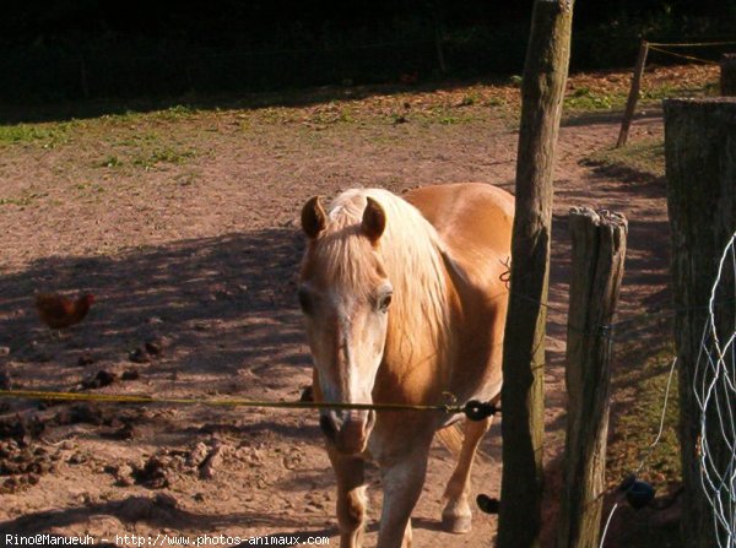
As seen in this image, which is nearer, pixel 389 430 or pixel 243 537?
pixel 389 430

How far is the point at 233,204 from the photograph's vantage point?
1266 cm

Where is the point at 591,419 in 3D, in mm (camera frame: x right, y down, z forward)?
(714, 465, 3598)

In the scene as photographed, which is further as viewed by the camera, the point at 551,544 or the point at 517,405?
the point at 551,544

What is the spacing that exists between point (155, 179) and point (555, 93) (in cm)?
1121

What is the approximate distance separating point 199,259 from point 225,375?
302 centimetres

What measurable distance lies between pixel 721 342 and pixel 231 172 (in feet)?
38.9

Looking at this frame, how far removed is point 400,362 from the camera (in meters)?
4.42

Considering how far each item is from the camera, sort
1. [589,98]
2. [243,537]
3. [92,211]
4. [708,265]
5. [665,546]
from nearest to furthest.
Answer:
[708,265], [665,546], [243,537], [92,211], [589,98]

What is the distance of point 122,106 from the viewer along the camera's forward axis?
22656 millimetres

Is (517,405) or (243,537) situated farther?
(243,537)

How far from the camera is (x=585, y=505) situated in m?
3.63

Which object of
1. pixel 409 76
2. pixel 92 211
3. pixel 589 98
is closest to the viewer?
pixel 92 211

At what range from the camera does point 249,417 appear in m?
6.70

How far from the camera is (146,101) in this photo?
23.2 metres

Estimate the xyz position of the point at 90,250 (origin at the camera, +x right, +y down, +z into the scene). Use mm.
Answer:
(-2673, -224, 10859)

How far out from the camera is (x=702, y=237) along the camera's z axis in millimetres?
3262

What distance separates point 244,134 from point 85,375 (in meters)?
11.4

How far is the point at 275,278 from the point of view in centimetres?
922

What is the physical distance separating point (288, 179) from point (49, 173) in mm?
3611

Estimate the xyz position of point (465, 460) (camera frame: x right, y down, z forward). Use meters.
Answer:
(0.49, 0.93, 5.65)

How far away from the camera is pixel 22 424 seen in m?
6.29

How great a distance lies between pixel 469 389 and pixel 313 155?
1105 cm
